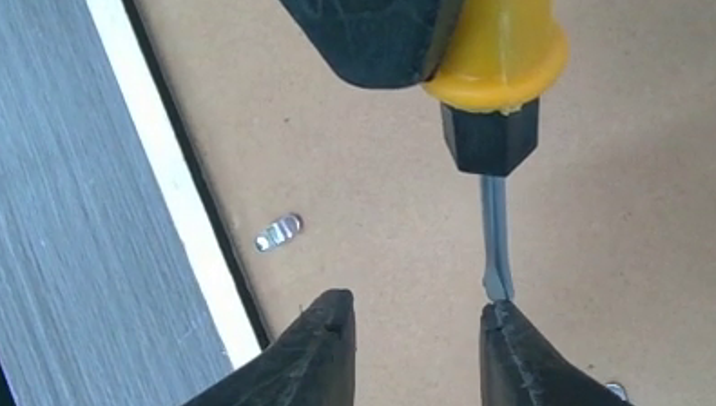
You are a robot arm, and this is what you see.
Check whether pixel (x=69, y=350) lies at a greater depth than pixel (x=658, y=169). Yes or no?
yes
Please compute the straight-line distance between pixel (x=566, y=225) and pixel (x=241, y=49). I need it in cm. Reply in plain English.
Best guess: 13.9 centimetres.
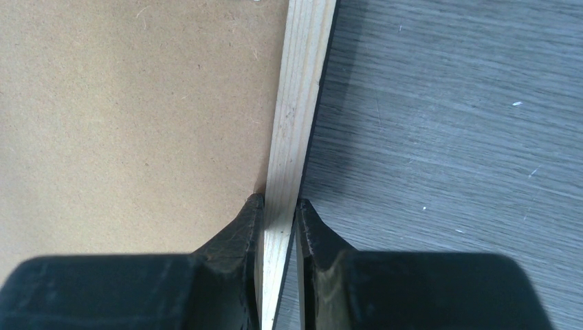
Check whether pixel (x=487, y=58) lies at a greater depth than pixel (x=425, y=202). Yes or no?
no
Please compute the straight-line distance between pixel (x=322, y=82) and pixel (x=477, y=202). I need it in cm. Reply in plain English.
Best guess: 9.0 centimetres.
